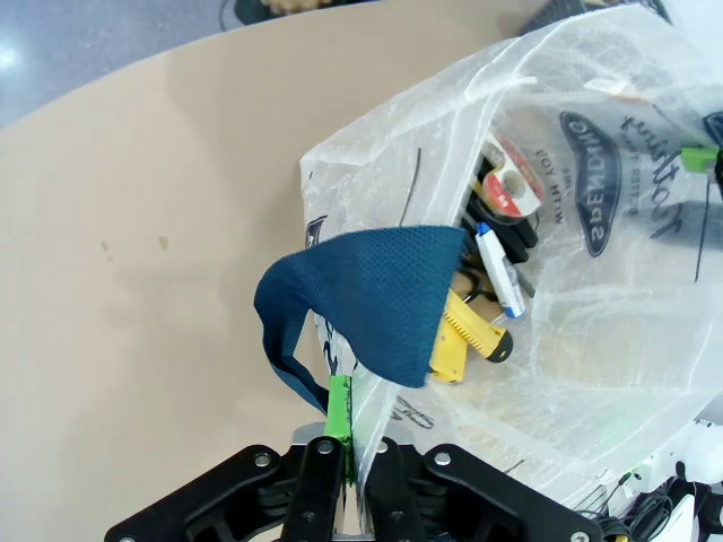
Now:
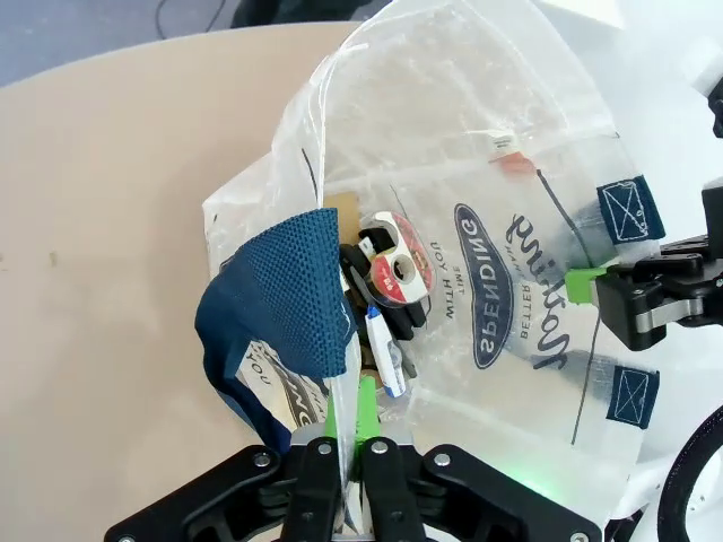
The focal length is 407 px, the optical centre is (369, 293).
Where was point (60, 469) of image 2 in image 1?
[167, 440]
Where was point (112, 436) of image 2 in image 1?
[225, 401]
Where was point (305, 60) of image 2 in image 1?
[394, 23]
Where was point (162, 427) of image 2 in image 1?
[279, 388]
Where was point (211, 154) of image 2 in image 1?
[316, 114]
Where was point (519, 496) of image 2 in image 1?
on the gripper
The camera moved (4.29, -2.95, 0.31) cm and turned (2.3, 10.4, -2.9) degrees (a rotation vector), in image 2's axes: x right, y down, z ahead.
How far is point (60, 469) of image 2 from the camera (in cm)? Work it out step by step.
In image 1: (167, 440)
Lens distortion: too large to triangulate
Depth: about 28.6 cm
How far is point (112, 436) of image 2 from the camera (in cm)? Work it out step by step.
In image 1: (225, 401)
Lens distortion: too large to triangulate
Depth: about 31.6 cm
